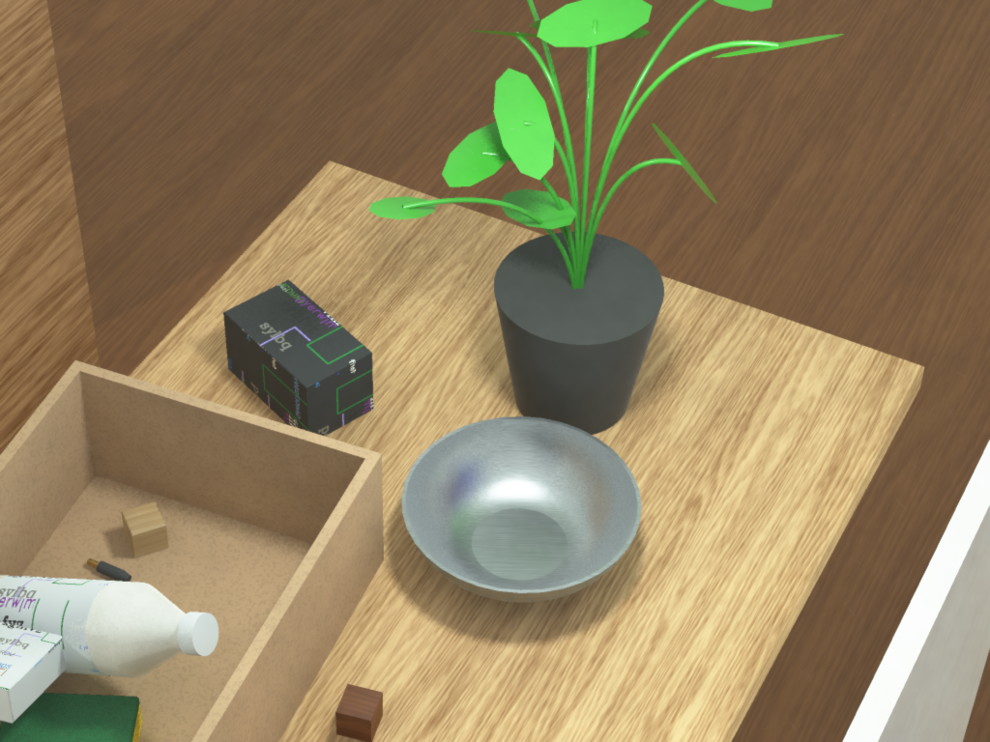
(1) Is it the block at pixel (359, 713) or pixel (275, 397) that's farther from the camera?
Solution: Pixel (275, 397)
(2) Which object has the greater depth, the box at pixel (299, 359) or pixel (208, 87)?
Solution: Pixel (208, 87)
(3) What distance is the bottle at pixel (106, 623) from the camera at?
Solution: 4.9 feet
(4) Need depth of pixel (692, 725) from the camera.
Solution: 5.2 feet
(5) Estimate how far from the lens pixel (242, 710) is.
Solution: 4.8 feet
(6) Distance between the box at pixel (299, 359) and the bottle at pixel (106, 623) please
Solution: 1.1 feet
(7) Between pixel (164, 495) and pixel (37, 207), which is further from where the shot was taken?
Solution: Pixel (37, 207)
